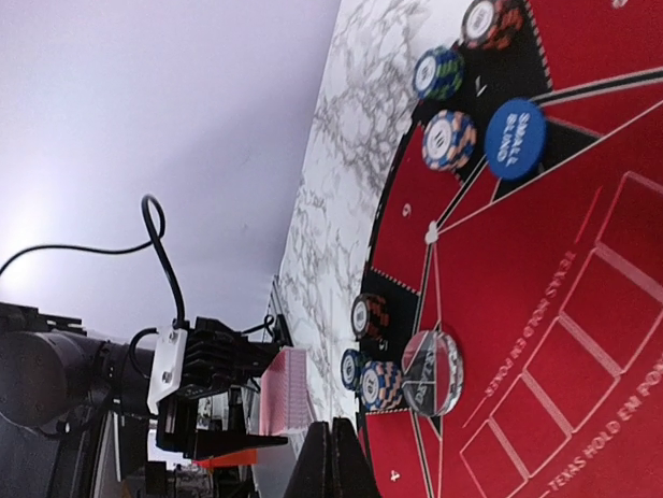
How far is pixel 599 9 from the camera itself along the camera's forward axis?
4.97 inches

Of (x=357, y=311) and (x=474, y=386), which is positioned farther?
(x=357, y=311)

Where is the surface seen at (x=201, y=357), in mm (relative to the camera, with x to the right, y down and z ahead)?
(-73, 61, 194)

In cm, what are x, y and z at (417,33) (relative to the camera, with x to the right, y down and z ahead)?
(8.2, -20.4, 30.6)

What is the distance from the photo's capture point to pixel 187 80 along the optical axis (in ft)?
1.88

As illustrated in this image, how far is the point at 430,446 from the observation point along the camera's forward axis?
229 mm

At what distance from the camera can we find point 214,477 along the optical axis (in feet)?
9.35

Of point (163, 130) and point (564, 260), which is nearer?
point (564, 260)

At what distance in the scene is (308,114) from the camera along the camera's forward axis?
2.151ft

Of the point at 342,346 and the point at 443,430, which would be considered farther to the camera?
the point at 342,346

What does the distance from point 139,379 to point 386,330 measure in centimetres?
20.4

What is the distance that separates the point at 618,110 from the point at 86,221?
80.7 cm

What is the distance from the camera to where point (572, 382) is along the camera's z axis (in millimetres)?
139

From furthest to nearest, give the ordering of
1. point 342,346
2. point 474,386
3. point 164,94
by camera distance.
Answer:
1. point 164,94
2. point 342,346
3. point 474,386

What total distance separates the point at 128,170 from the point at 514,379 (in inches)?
27.11

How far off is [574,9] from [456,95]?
0.11 m

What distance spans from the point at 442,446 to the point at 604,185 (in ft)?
0.61

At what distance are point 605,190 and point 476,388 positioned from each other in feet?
0.43

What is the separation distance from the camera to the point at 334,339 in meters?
0.43

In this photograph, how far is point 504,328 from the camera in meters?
0.19

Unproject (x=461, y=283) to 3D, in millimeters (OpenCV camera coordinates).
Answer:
(83, 22, 228)

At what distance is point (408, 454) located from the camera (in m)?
0.25

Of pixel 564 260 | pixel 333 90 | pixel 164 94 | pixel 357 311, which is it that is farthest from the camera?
pixel 164 94
